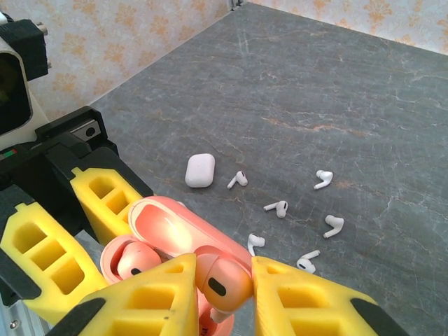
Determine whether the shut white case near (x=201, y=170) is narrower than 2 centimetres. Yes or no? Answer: No.
